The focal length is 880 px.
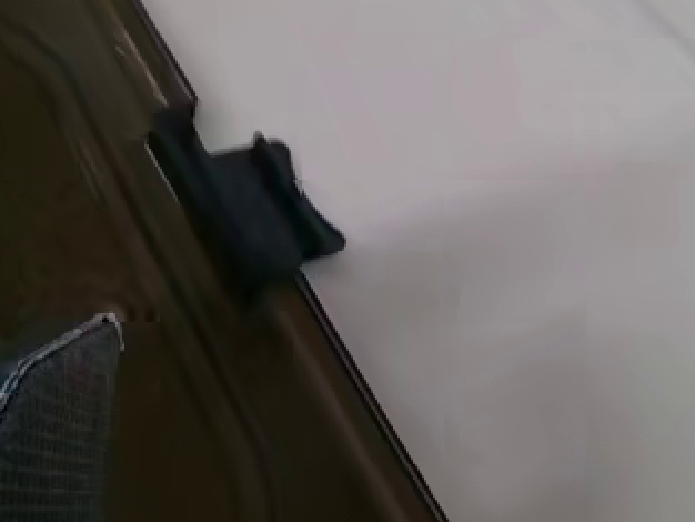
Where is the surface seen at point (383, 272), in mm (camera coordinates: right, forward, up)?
(8, 193, -3)

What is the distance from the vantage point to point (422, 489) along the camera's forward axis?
0.16m

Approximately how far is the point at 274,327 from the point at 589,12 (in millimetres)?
155

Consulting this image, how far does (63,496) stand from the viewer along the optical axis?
8.0 cm

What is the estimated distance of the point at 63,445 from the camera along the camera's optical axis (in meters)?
0.08

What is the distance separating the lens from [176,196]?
0.628 ft

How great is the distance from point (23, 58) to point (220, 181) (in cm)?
6.0

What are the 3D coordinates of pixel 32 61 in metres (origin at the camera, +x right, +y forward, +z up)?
(-0.075, 0.205, 0.048)

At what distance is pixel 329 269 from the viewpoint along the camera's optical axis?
0.19 metres

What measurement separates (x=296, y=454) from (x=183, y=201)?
0.06 meters

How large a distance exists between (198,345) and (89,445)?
3.21 inches

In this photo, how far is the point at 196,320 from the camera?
6.86 inches

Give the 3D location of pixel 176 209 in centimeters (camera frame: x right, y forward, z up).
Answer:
(-3.7, 18.9, 1.1)

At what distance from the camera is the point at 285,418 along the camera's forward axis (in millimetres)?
166

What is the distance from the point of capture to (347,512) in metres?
0.16

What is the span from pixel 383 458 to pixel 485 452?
2.0 cm

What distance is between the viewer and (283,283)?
7.21 inches
